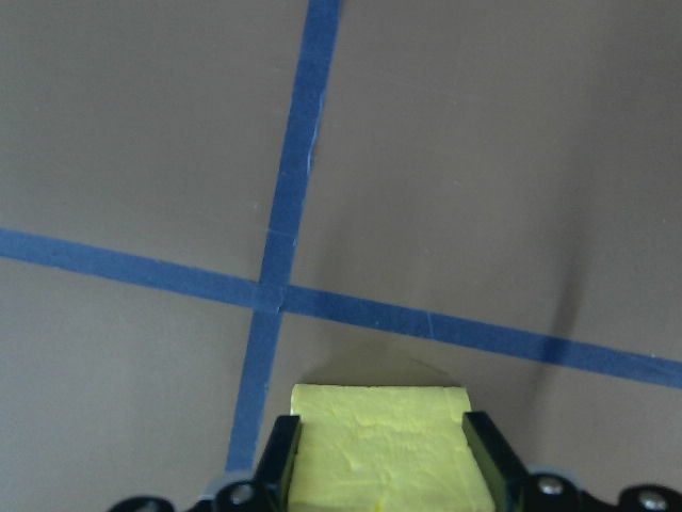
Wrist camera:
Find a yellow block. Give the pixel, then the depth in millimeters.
x=378, y=442, 143 mm
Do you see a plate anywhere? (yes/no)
No.
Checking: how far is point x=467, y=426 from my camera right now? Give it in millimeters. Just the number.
144
